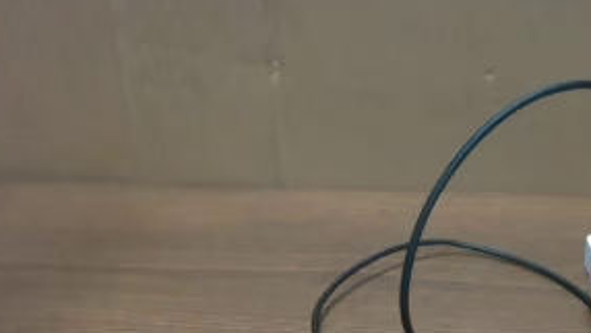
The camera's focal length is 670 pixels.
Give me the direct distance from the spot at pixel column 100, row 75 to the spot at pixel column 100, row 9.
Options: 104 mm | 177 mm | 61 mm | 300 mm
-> 61 mm
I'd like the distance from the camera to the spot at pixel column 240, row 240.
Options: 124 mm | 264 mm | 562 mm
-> 562 mm
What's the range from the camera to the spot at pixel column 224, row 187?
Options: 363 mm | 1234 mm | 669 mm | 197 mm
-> 669 mm
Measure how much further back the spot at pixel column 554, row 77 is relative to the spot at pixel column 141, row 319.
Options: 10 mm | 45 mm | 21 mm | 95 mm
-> 95 mm
